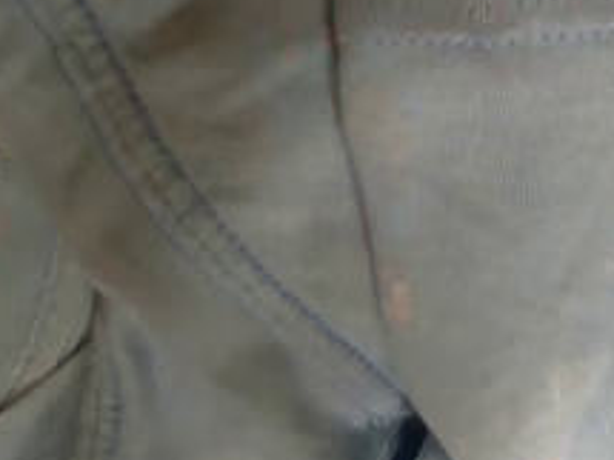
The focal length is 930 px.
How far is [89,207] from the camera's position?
182 mm

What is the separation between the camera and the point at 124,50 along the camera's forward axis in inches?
6.76

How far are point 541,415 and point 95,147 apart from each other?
9.4 cm

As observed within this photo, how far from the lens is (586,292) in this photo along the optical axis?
0.525 ft

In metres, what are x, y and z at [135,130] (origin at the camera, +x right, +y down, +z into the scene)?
(-0.029, -0.017, 0.175)

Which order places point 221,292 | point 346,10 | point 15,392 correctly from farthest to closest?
point 15,392, point 221,292, point 346,10

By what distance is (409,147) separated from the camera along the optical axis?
0.159m

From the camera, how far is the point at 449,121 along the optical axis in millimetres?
157

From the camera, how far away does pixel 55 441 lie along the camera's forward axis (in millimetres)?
213

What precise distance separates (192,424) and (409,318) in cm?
5.8

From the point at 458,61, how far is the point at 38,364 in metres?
0.110

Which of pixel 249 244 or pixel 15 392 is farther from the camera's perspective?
pixel 15 392

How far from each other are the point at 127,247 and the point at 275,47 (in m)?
0.048

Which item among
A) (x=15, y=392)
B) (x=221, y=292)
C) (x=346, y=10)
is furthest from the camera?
(x=15, y=392)

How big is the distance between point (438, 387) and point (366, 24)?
0.067 metres

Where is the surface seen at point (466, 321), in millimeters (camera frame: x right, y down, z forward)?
(29, 17, 168)

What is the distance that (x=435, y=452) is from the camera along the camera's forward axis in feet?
0.635

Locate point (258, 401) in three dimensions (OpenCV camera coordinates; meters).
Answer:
(-0.009, 0.035, 0.194)

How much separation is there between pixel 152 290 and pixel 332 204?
0.040 m

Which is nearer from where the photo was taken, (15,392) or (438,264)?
(438,264)

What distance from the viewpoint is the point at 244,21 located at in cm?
16.6

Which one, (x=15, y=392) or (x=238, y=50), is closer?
(x=238, y=50)

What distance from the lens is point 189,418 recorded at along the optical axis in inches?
7.94
